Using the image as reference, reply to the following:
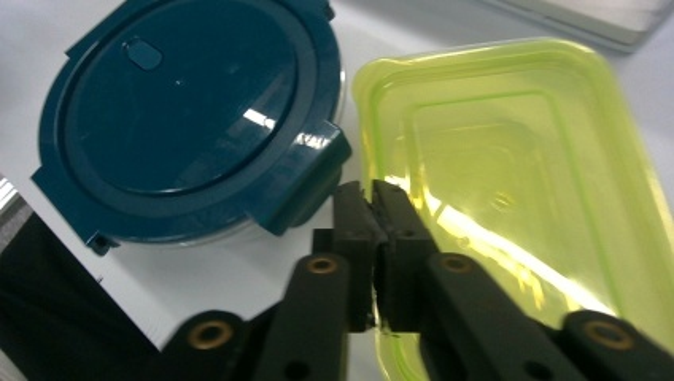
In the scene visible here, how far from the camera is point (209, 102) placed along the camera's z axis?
150 mm

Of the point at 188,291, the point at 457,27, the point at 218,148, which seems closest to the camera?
the point at 218,148

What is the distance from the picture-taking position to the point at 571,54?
152mm

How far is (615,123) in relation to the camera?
14.8 cm

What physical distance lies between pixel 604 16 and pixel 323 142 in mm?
190

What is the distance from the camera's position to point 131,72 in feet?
0.535

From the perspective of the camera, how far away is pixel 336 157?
0.474 feet

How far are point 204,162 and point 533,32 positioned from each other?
0.708ft

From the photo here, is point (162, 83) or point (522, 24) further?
point (522, 24)

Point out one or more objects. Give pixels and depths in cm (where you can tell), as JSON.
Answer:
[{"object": "translucent yellow-green rectangular plastic lid", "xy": [509, 159]}, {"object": "round dark-teal lidded container", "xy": [191, 119], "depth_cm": 14.8}]

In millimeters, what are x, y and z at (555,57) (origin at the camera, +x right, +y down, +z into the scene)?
(100, -60, 156)

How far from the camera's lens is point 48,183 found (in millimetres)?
151

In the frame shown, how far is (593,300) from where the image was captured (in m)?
0.162

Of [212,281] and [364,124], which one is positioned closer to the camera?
[364,124]

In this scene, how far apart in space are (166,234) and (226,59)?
8.1 centimetres

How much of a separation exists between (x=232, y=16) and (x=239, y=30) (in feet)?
0.034

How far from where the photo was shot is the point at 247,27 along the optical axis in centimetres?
16.1

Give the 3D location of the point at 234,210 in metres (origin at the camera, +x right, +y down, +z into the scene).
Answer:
(-0.039, 0.008, 0.134)
